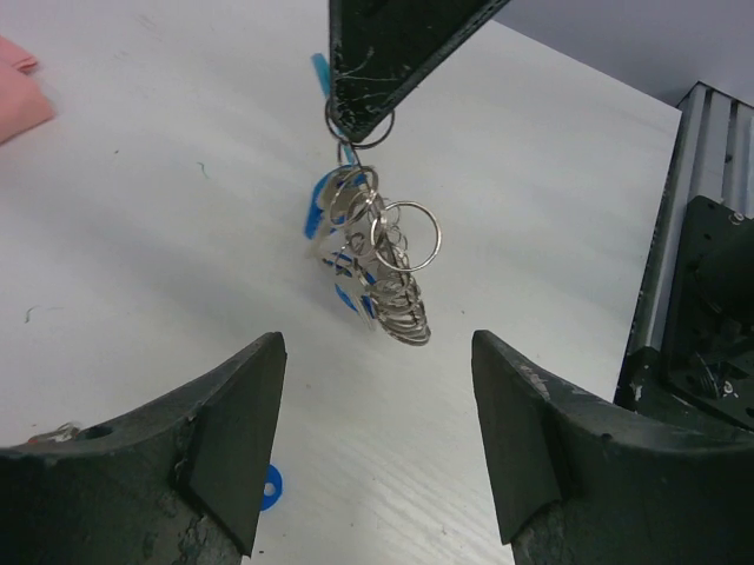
Work out how far left or right the pink cloth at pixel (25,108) is from the claw. Give it in millimeters. Roughly is fine.
226 millimetres to the left
Measured only along the gripper's pointing direction, how far away from the fingertips is the pink cloth (millimeters)? Roughly is fine.
around 193 millimetres
